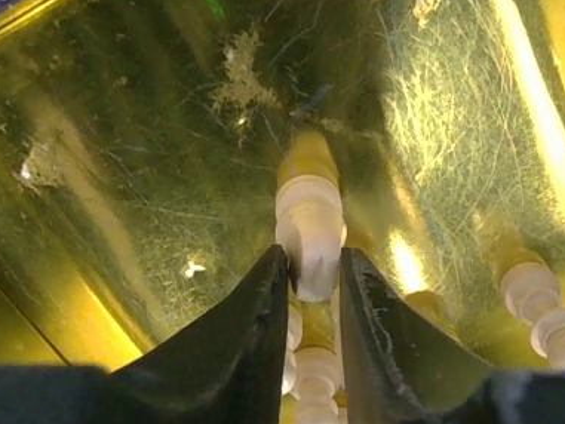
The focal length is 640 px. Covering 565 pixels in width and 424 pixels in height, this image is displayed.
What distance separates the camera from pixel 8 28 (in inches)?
5.95

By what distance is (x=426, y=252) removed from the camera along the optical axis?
178 mm

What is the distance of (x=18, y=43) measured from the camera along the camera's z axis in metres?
0.153

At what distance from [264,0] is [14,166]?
77 mm

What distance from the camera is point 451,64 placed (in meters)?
0.155

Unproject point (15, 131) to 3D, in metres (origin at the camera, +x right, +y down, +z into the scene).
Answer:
(-0.066, -0.020, 0.163)

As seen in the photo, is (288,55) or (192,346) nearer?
(192,346)

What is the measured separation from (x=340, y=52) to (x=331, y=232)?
1.73 inches

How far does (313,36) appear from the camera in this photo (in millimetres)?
152

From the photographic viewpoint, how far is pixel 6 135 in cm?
16.3

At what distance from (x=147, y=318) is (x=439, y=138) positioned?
0.316 ft

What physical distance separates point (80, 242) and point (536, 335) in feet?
0.398

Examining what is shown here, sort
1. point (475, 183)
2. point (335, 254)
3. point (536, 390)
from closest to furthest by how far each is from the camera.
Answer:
point (536, 390), point (335, 254), point (475, 183)

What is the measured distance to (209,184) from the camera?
0.169 m

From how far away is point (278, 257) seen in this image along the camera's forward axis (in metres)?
0.135

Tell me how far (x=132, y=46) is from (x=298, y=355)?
96 millimetres

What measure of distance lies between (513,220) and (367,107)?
0.053 metres

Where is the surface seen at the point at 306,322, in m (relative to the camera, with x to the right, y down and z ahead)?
(0.007, 0.032, 0.189)

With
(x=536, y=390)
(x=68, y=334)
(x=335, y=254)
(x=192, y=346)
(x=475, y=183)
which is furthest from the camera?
(x=68, y=334)

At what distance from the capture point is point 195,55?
15.4 cm

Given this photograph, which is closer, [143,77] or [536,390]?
[536,390]

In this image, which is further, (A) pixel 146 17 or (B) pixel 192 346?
(A) pixel 146 17

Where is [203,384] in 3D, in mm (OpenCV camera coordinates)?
(-9, 19, 73)
